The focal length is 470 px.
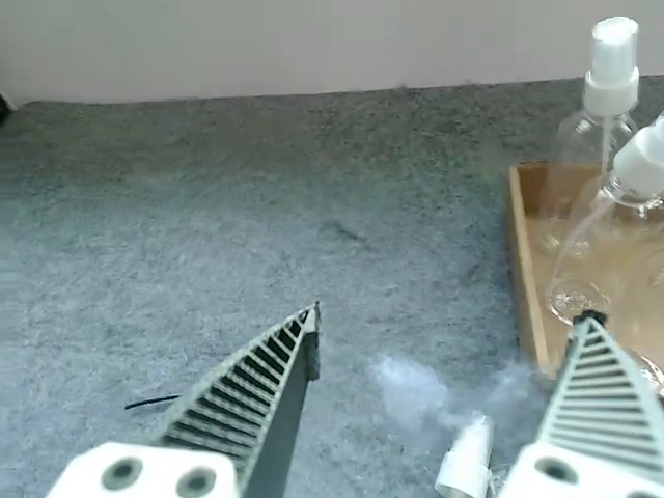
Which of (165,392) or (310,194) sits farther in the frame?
(310,194)

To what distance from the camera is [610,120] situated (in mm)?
235

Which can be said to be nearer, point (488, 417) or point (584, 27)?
point (488, 417)

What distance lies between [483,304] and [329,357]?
104 mm

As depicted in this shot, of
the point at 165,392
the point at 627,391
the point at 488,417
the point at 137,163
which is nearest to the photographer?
the point at 627,391

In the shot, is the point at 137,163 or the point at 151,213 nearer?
the point at 151,213

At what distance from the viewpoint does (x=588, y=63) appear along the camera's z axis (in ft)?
1.376

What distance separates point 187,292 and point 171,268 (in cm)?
3.0

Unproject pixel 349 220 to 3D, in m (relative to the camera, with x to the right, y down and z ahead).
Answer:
(0.013, -0.021, 0.361)

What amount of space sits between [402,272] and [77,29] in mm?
402

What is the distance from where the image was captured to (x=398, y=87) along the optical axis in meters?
0.462

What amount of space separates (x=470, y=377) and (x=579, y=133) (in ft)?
0.479

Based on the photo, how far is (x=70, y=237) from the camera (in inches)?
15.54

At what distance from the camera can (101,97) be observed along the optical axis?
52.0cm

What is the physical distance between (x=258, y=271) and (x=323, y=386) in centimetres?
10.3

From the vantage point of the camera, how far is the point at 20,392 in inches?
12.06

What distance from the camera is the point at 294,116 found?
1.503 feet

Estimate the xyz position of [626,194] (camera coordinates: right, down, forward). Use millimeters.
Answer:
(131, -24, 209)

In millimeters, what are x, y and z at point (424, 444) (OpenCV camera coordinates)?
(50, 104, 250)

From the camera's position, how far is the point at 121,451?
7.7 centimetres

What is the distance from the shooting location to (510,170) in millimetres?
314

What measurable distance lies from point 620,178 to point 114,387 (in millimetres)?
305

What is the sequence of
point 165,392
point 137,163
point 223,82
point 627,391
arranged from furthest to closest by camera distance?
point 223,82
point 137,163
point 165,392
point 627,391
